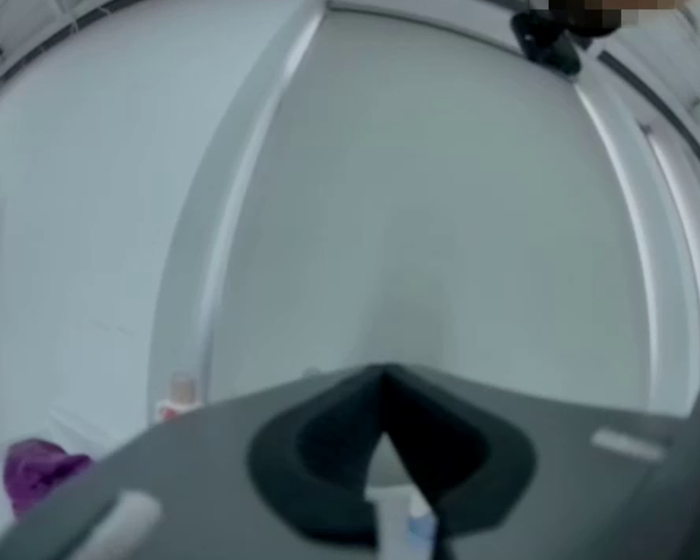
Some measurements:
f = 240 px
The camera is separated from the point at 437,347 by 47.6 cm.
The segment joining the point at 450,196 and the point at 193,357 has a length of 69.5 cm.
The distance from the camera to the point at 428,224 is 53.0 cm.
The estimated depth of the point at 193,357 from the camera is 44.4 cm.
